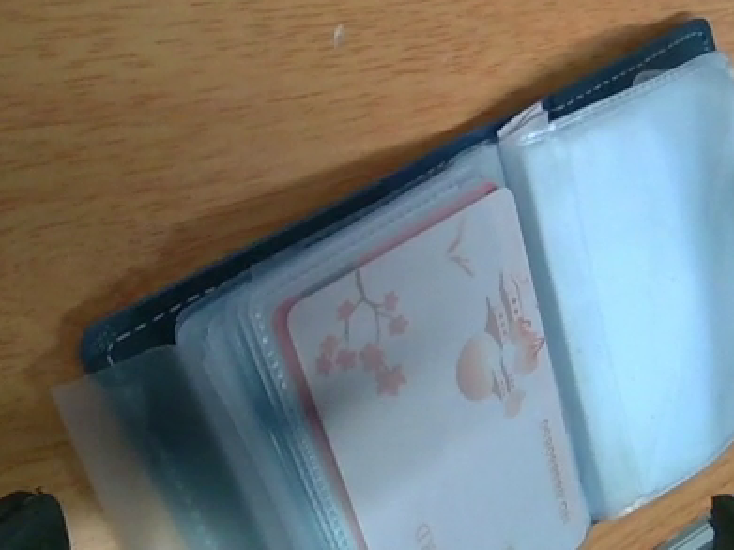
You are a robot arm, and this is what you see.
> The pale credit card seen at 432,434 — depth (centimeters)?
13.0
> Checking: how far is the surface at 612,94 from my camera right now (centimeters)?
15.2
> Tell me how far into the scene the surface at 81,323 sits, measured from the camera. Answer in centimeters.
11.1
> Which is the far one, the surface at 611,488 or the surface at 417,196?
surface at 611,488
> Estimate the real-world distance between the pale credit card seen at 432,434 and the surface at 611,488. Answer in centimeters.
6.0
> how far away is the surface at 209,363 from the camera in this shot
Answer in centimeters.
10.6
